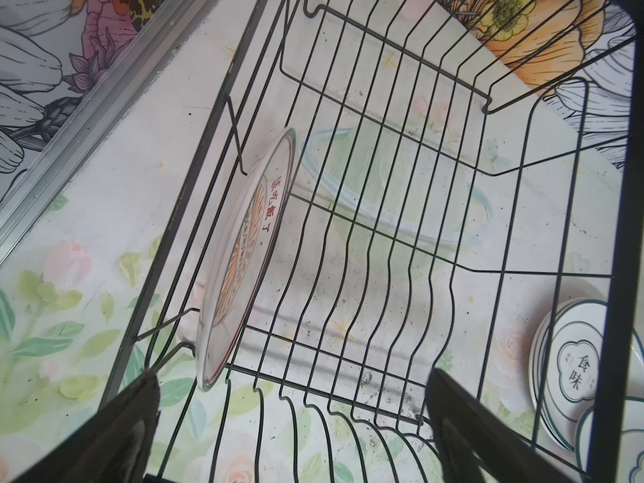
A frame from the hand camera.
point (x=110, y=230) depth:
24.7 centimeters.
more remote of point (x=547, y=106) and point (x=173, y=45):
Point (x=547, y=106).
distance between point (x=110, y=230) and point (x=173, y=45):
20.3 centimeters.
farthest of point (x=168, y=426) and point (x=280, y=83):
Point (x=280, y=83).
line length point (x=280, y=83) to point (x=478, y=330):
37.5 centimeters.
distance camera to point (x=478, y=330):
36.9 centimeters.
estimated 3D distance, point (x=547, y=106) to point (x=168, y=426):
63.4 centimeters.
